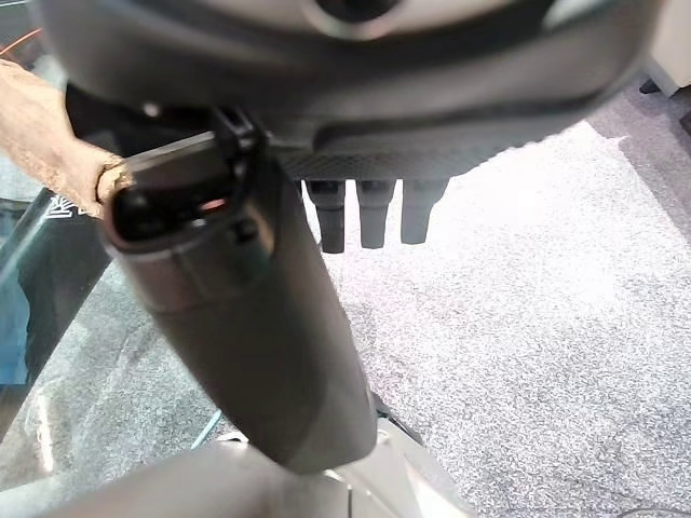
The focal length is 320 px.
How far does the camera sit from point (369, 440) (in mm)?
110

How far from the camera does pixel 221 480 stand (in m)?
0.125

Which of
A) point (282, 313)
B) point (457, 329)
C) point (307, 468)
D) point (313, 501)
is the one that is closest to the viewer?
point (282, 313)

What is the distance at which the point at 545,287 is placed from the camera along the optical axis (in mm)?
617

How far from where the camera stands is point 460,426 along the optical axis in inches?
21.96

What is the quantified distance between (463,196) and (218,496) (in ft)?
2.276

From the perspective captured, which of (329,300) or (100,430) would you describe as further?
(100,430)

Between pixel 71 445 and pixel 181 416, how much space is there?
21.7cm

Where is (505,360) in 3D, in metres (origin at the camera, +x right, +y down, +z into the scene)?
(0.290, 0.165, 0.583)

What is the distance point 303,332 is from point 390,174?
0.042 meters

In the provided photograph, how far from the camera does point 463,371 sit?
1.918 ft

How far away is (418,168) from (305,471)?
0.094 meters

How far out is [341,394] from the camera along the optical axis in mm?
90

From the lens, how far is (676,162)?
2.201 feet

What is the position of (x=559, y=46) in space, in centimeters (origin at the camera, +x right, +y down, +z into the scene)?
(3.0, -3.0, 4.5)

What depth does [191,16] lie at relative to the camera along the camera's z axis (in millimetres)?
42

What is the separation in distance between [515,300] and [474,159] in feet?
2.050

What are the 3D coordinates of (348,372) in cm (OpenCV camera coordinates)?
(0.1, 2.9, 9.0)

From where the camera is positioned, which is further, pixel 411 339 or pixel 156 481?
pixel 411 339

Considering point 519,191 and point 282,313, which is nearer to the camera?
point 282,313

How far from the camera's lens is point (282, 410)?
82 millimetres

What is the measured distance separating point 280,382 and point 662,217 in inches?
33.88

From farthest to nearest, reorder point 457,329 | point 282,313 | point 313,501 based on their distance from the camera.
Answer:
point 457,329 > point 313,501 > point 282,313
